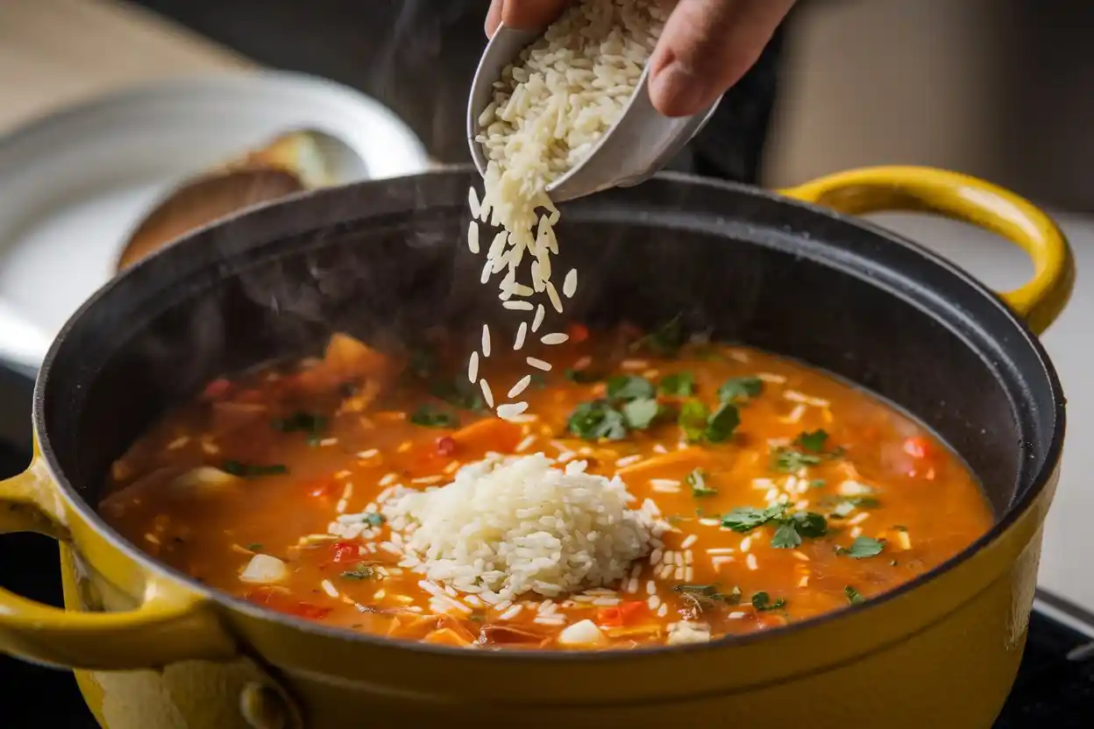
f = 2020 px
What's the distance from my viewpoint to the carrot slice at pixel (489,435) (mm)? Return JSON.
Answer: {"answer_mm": 616}
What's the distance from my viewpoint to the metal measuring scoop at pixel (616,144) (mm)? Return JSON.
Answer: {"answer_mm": 534}
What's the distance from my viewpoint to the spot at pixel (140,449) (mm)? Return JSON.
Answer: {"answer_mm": 616}
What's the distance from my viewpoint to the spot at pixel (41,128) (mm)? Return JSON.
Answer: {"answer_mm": 824}
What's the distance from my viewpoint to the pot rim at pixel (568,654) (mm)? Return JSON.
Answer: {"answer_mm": 431}
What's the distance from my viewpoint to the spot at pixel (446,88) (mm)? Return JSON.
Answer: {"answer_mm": 922}
